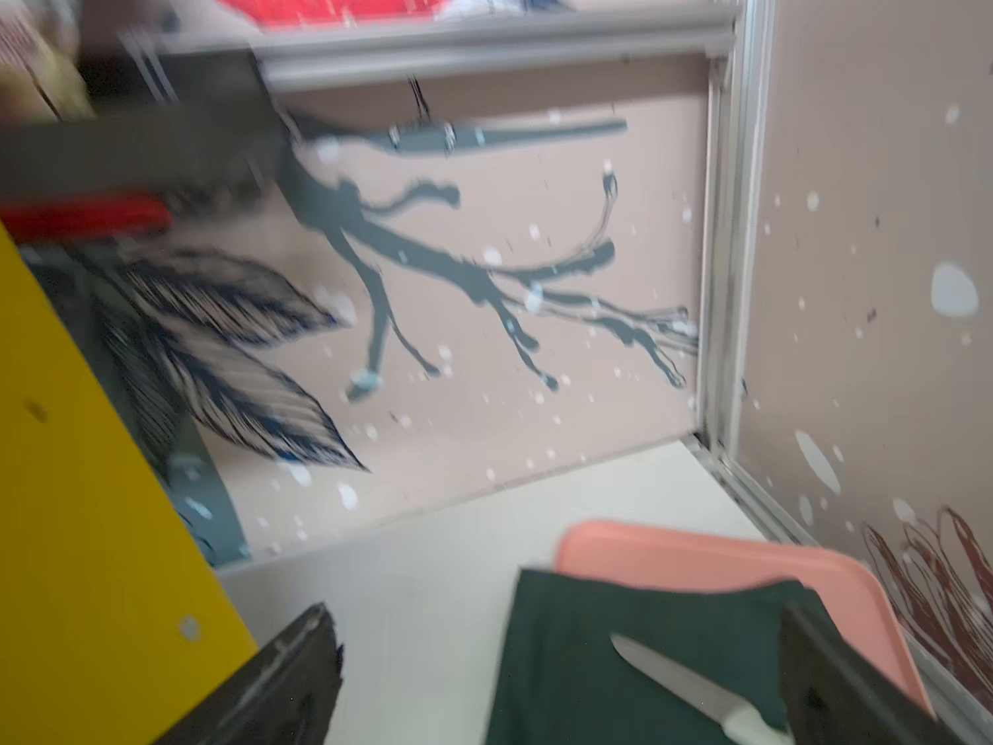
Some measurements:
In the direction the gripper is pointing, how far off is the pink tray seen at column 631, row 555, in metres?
0.240 metres.
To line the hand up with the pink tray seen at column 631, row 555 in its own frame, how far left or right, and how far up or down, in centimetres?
Right: 7.3 centimetres / down: 24.3 centimetres.
